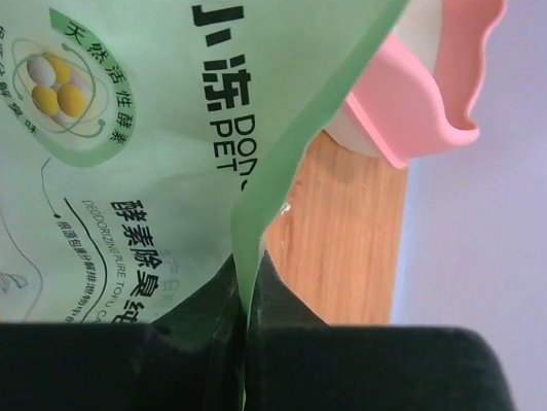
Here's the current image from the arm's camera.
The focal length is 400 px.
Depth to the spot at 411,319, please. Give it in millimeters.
About 715 mm from the camera.
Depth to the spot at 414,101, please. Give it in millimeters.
About 355 mm from the camera.
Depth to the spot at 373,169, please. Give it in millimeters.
About 600 mm from the camera.
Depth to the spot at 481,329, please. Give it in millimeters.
About 648 mm from the camera.
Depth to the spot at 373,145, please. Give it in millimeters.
About 416 mm from the camera.
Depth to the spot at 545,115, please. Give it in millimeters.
About 617 mm from the camera.
